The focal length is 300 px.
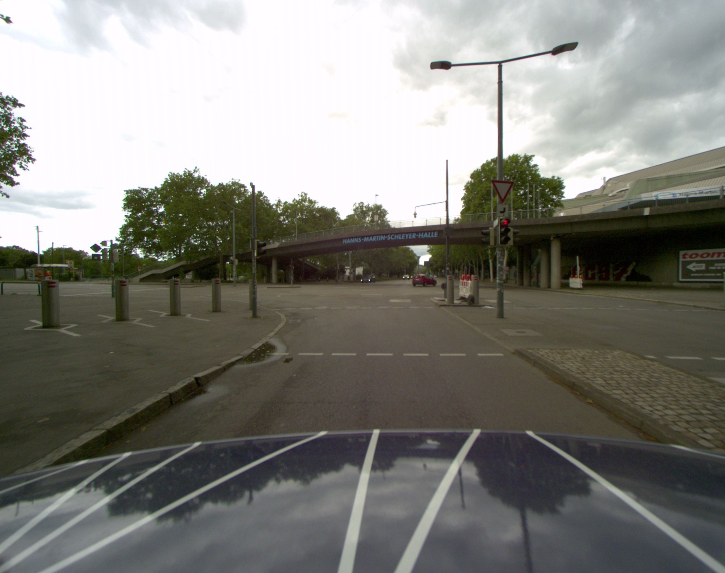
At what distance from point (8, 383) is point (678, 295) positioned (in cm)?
2910

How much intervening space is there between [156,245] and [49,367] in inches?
2164

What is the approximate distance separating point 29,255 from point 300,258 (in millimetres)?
43959

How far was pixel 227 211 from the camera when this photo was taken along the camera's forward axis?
42.5 m

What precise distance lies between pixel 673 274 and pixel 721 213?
7.27 meters

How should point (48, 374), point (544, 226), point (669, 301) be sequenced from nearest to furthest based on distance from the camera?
point (48, 374)
point (669, 301)
point (544, 226)

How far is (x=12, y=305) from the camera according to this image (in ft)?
50.1

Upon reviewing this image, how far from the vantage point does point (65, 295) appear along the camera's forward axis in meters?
22.8

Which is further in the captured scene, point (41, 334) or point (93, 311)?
point (93, 311)

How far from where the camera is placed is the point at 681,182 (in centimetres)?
4516

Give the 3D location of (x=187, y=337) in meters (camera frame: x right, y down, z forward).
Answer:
(-4.51, 1.33, 8.03)

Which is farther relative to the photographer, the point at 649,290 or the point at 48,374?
the point at 649,290

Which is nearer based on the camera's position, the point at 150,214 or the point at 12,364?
the point at 12,364

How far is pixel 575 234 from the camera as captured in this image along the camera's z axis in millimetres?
26040

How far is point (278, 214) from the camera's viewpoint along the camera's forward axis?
2202 inches

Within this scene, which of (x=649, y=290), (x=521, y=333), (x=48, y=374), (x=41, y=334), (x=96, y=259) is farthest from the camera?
(x=649, y=290)

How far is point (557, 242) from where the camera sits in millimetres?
27764

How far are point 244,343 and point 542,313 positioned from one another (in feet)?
35.3

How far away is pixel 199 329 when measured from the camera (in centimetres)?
919

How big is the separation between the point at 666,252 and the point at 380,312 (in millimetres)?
29632

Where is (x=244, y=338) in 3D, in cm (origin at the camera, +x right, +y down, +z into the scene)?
(-310, 138, 809)

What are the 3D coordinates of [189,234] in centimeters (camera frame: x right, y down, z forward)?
(-2335, -710, 4176)

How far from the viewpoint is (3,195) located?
1485 cm
